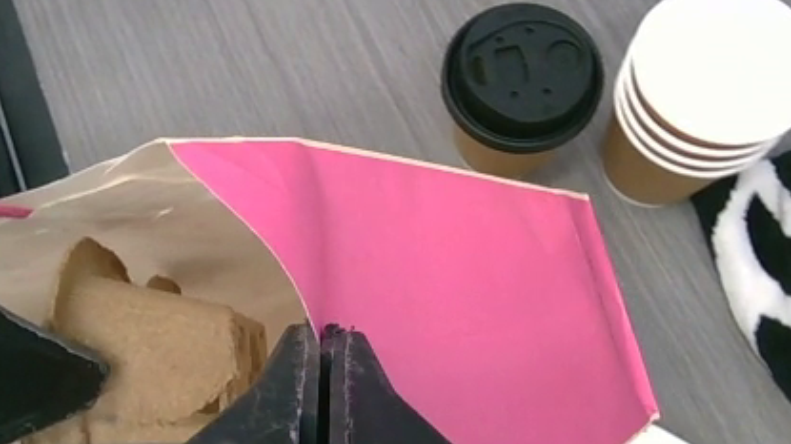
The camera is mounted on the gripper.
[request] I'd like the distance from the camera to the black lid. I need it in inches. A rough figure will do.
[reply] 16
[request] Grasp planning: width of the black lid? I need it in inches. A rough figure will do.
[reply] 3
